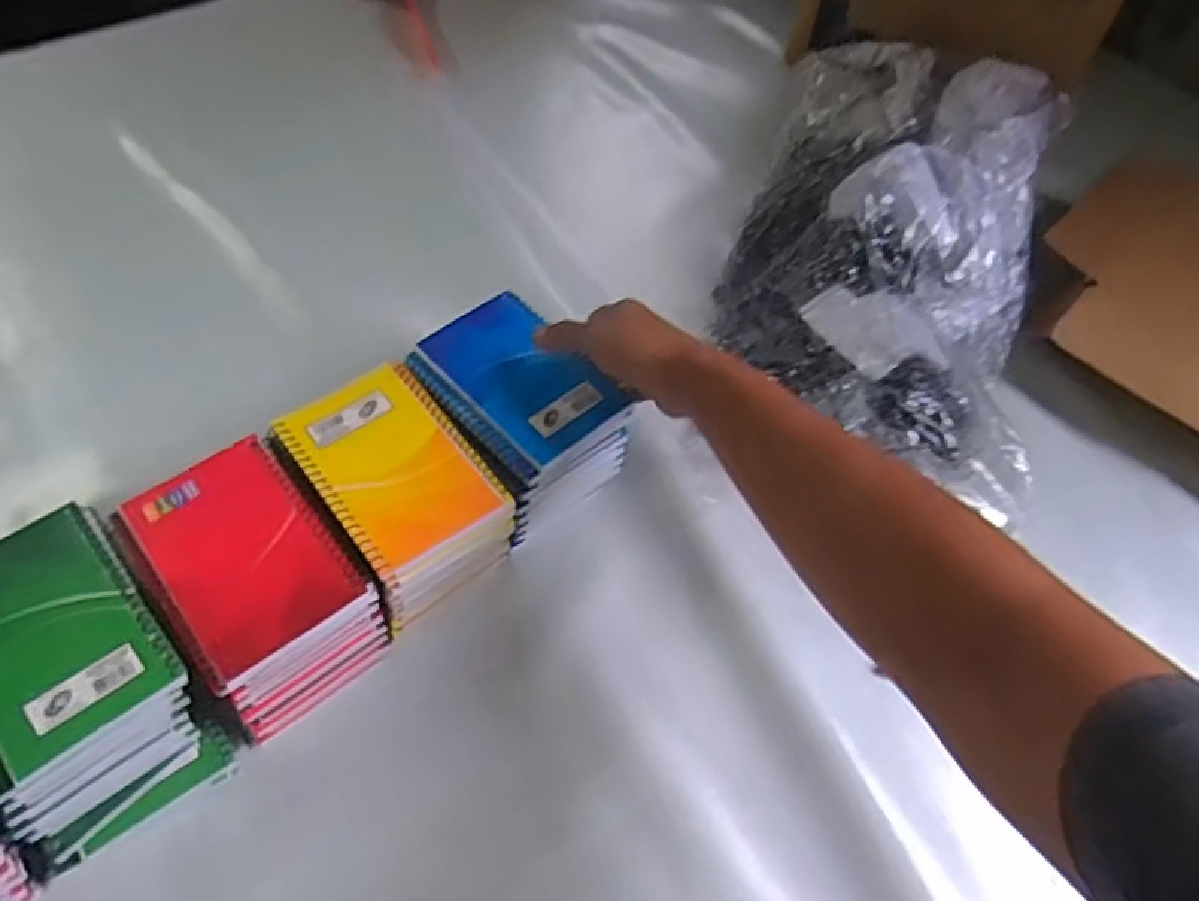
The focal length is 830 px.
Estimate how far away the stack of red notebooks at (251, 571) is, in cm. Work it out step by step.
Edges: (173, 476), (330, 694)
Actual size ≈ 15.5 cm
Size in pixels = √((330 − 173)² + (694 − 476)²) = 269 px
Distance from the camera = focal length × actual size / size in pixels = 830 × 15.5 / 269 = 47.8 cm
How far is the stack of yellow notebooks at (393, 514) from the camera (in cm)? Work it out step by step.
Edges: (336, 390), (461, 584)
Actual size ≈ 14.5 cm
Size in pixels = √((461 − 336)² + (584 − 390)²) = 231 px
Distance from the camera = focal length × actual size / size in pixels = 830 × 14.5 / 231 = 52.1 cm
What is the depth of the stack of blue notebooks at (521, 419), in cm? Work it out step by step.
Edges: (477, 305), (588, 497)
Actual size ≈ 15.2 cm
Size in pixels = √((588 − 477)² + (497 − 305)²) = 222 px
Distance from the camera = focal length × actual size / size in pixels = 830 × 15.2 / 222 = 56.8 cm
